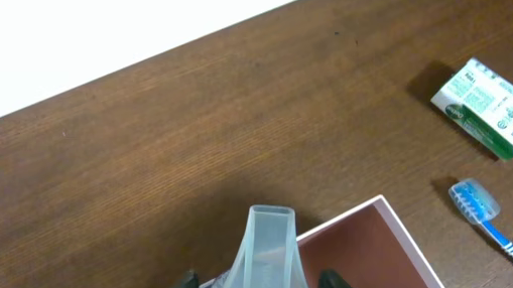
Looking at the gripper, is the toothbrush off to its left or its right? -> right
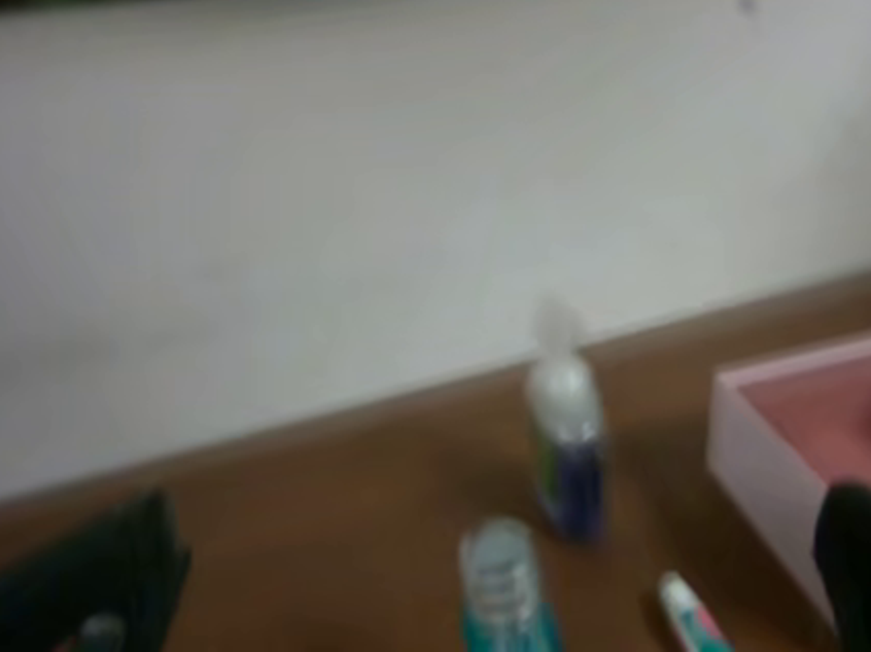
Looking at the gripper, is the toothbrush off to its left or its right? -> right
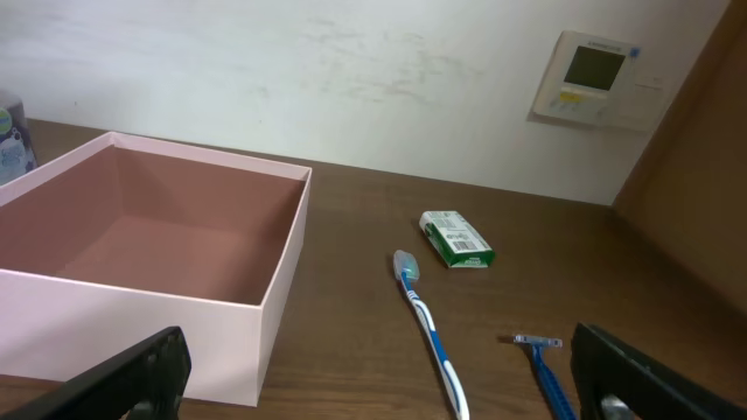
Looking at the gripper, is the toothbrush @ (405, 264) off to its left or its right? -> right
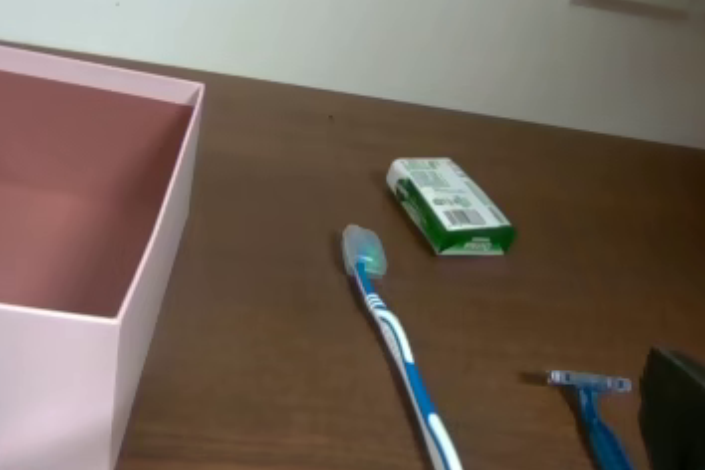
Looking at the gripper, is the toothbrush @ (363, 245) off to its left or its right? -> right
